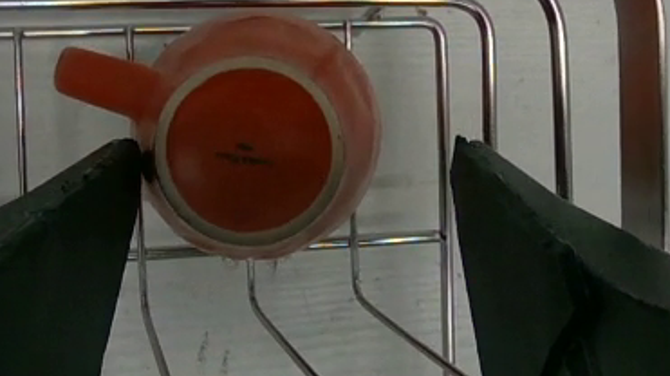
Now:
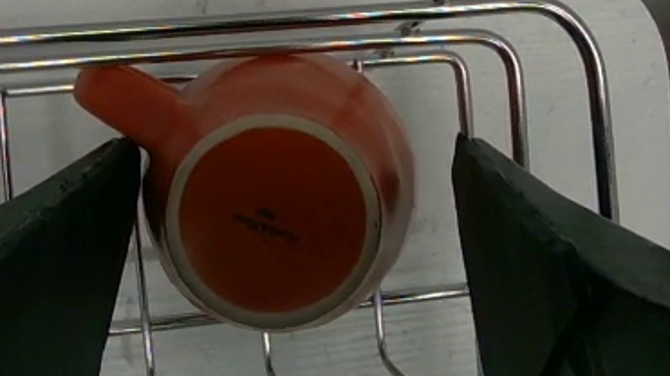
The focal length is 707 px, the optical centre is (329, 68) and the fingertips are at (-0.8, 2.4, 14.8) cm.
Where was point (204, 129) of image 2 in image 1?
[193, 69]
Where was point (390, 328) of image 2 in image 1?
[364, 274]
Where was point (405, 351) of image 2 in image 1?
[377, 297]
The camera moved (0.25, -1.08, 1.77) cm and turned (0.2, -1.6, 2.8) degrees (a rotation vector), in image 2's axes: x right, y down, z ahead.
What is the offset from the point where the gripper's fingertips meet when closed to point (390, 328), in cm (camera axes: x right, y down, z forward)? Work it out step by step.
In image 1: (364, 274)
Lens distortion: small
With the camera's turn undone = (364, 274) rotated by (-0.2, 1.6, -2.8) degrees = (394, 275)
Disparity in y = 275 - 328 = -53 px
Pixels from centre = 275 - 68 = 207 px
Depth = (focal length · move down - pixels from centre · move ahead) / disparity = (707 · (-1.08) - 207 · 1.77) / (-53) = (-763.56 - 366.39) / (-53) = -1129.95 / (-53) = 21.3 cm
Right of the camera = (x - centre x) · depth / focal length = (390 - 329) · 21.3 / 707 = 1.8 cm
Down from the camera = (y - centre y) · depth / focal length = (328 - 68) · 21.3 / 707 = 7.8 cm
Offset = (right, down, depth) - fingertips = (1.8, 7.8, 21.3) - (-0.8, 2.4, 14.8) = (2.6, 5.4, 6.5) cm
Is that point where the fingertips would close? no
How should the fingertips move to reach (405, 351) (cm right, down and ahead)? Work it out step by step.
In image 1: (377, 297)
Lens distortion: small
With the camera's turn undone = (377, 297) rotated by (-0.2, 1.6, -2.8) degrees = (408, 297)
Disparity in y = 297 - 351 = -54 px
Pixels from centre = 297 - 68 = 229 px
Depth = (focal length · move down - pixels from centre · move ahead) / disparity = (707 · (-1.08) - 229 · 1.77) / (-54) = (-763.56 - 405.33) / (-54) = -1168.89 / (-54) = 21.6 cm
Right of the camera = (x - centre x) · depth / focal length = (405 - 329) · 21.6 / 707 = 2.3 cm
Down from the camera = (y - centre y) · depth / focal length = (351 - 68) · 21.6 / 707 = 8.6 cm
Offset = (right, down, depth) - fingertips = (2.3, 8.6, 21.6) - (-0.8, 2.4, 14.8) = (3.1, 6.2, 6.8) cm
Is that point where the fingertips would close? no
